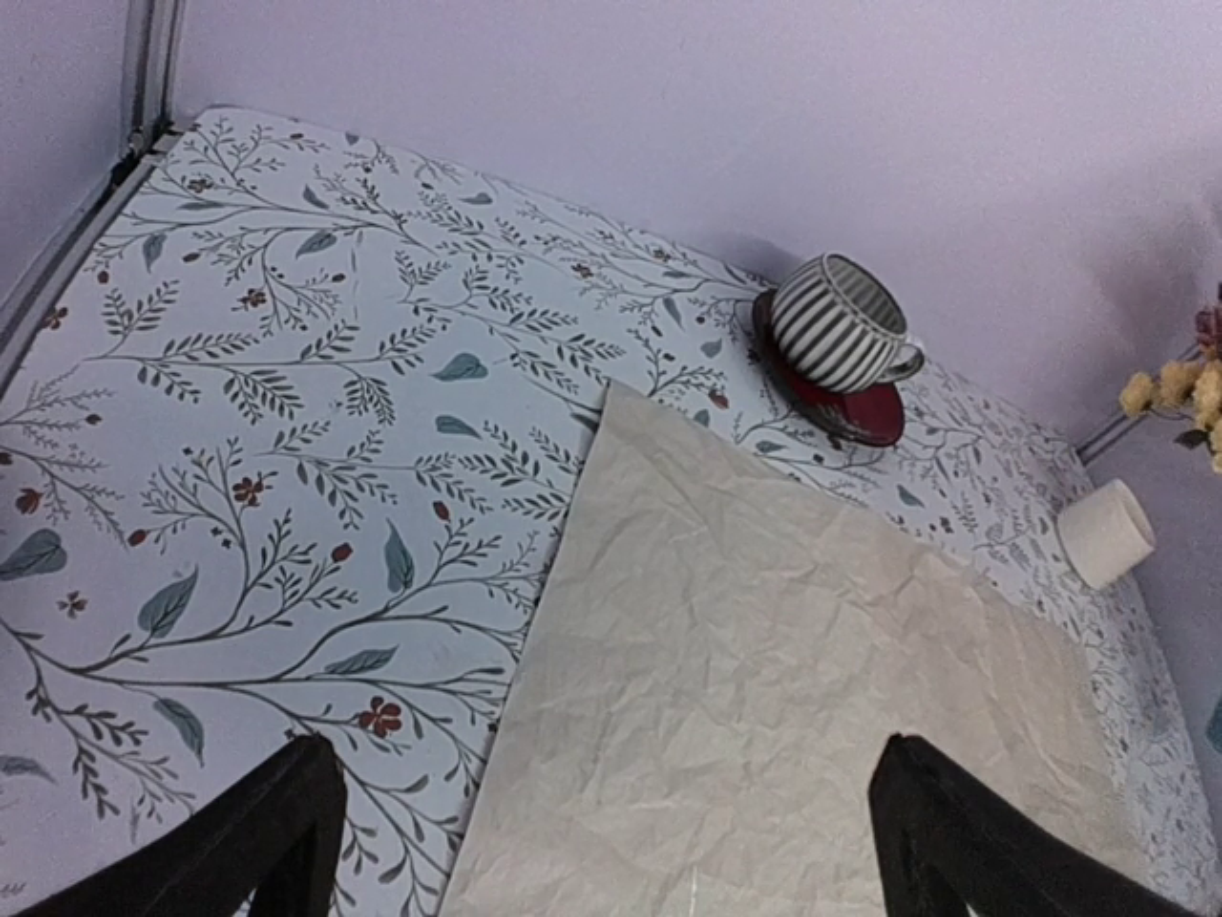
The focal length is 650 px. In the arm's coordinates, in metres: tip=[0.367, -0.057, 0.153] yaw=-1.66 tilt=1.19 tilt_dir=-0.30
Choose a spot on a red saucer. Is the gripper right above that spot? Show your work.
Red saucer: at (867, 419)
Where the gripper would land: (417, 837)
Error right in the picture ~ 0.288 m
Error up in the picture ~ 0.300 m
Picture right, in the arm's axes = (cos(yaw), sin(yaw)) = (cos(-1.66), sin(-1.66)) = (-0.089, -0.996)
Picture up, in the arm's axes = (-sin(yaw), cos(yaw)) = (0.996, -0.089)
Move = error right * picture right + error up * picture up = 0.288 * (-0.089, -0.996) + 0.300 * (0.996, -0.089) = (0.273, -0.314) m
Goal = tip + move = (0.367, -0.057) + (0.273, -0.314) = (0.640, -0.371) m
Length of the move = sqrt(0.273**2 + (-0.314)**2) = 0.416 m
Lined up (within 0.02 m)? 0.416 >= 0.02, so no
